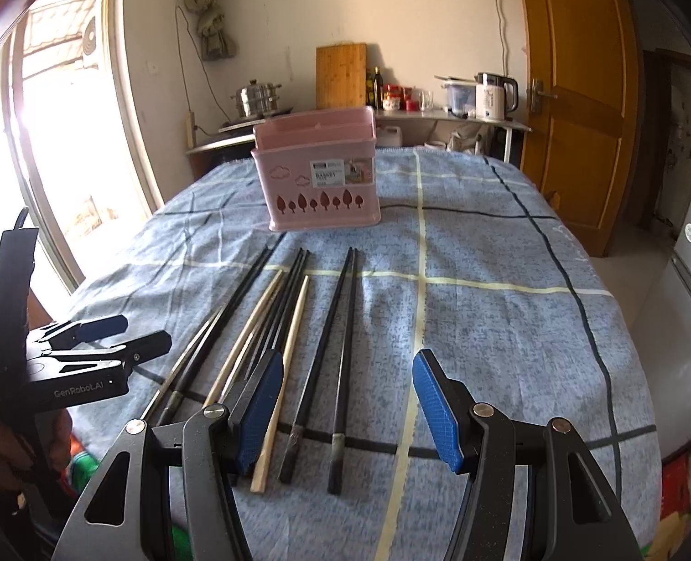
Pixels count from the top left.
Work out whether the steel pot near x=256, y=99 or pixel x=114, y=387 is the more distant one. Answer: the steel pot near x=256, y=99
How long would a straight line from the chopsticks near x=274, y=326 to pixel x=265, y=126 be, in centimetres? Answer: about 27cm
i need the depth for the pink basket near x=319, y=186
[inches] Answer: about 13in
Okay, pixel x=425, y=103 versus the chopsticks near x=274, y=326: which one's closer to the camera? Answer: the chopsticks near x=274, y=326
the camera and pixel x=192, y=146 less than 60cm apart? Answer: nope
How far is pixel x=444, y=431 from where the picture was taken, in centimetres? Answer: about 7cm
